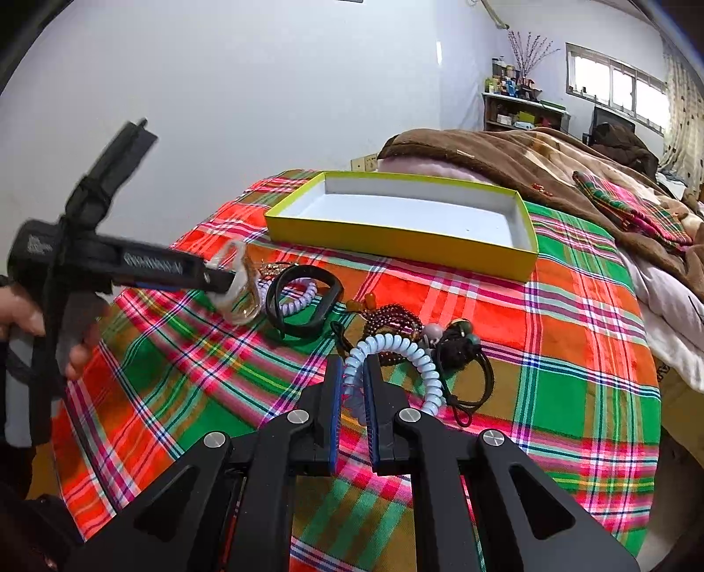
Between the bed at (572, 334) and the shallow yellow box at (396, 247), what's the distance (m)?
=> Approx. 0.173 m
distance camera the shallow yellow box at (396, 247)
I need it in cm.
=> Approx. 24.1 cm
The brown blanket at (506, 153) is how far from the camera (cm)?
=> Approx. 51.8 cm
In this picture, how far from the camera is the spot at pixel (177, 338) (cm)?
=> Approx. 20.4 cm
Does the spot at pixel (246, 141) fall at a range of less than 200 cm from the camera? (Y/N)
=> Y
